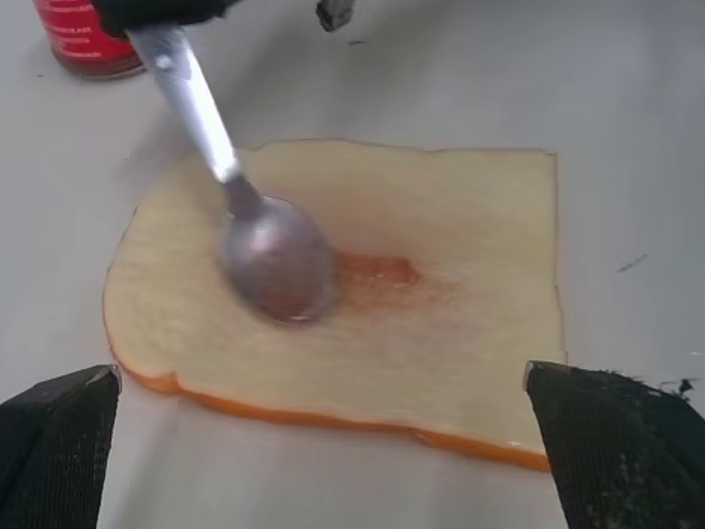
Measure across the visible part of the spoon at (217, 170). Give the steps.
Actual size ≈ 9.3 cm
Edge pixels: (129, 37), (315, 317)
Apparent size = sqrt((315 - 129)^2 + (317 - 37)^2) = 336 px
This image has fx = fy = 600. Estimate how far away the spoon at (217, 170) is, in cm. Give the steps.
Depth = focal length * actual size / apparent size = 600 * 9.3 / 336 = 16.6 cm
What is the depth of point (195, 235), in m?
0.195
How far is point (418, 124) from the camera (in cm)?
23.0
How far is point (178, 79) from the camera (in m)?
0.157
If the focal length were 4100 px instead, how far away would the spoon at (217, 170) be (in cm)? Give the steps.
Depth = focal length * actual size / apparent size = 4100 * 9.3 / 336 = 113.5 cm
